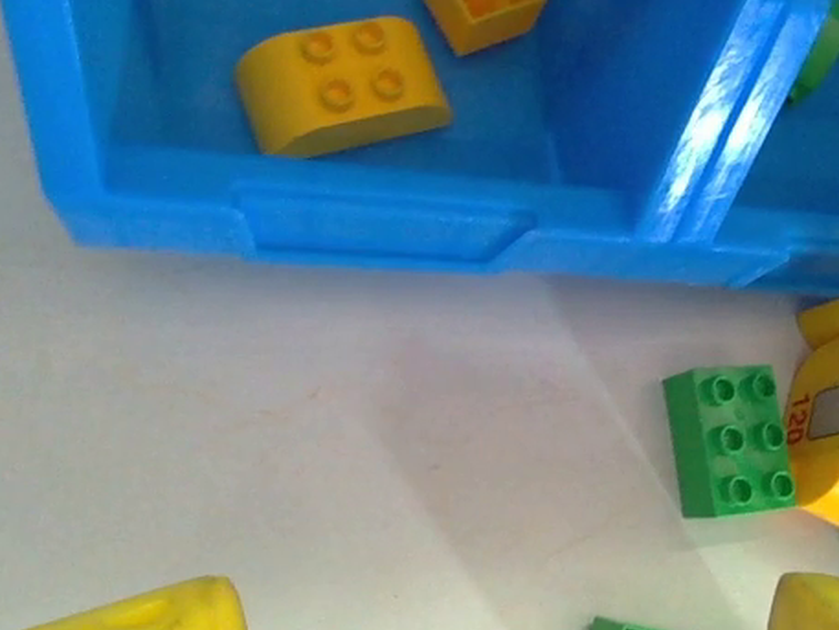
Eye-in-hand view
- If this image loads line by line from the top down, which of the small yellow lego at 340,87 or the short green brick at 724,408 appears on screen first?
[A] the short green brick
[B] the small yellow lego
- B
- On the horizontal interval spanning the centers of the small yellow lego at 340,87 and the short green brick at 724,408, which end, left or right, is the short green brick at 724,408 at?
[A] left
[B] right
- B
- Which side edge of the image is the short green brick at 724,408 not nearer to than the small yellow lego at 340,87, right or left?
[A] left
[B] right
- A
